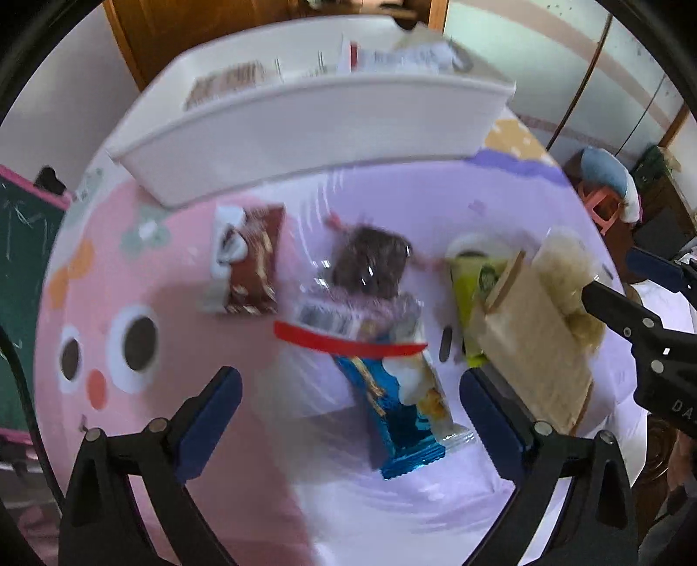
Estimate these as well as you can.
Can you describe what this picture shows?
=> Several small wrapped snacks lie on a cloth-covered table in front of a bin, with dark gripper fingers reaching in from the edges.
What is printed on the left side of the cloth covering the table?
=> It has cartoon-style eyes and flower shapes printed on a pink background.
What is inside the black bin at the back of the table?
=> The bin is white, and it holds some packets.
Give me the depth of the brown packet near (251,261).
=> 15.2 cm
